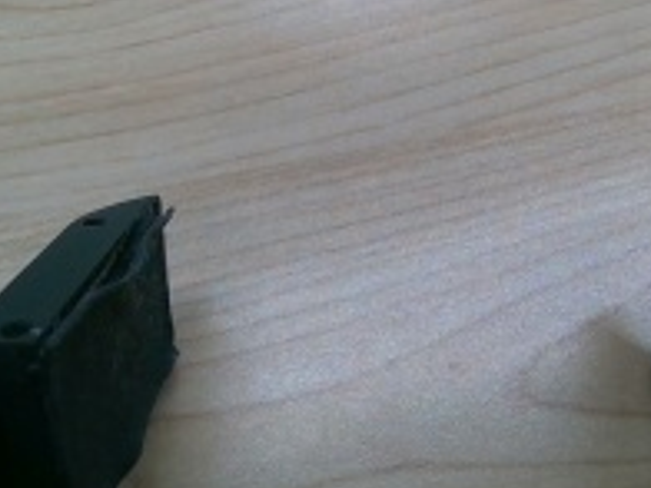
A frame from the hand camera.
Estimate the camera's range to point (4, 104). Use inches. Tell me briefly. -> 5.1 inches from the camera.
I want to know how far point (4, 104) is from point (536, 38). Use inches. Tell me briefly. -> Approximately 3.9 inches.
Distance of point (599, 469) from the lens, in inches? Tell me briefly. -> 4.0 inches.
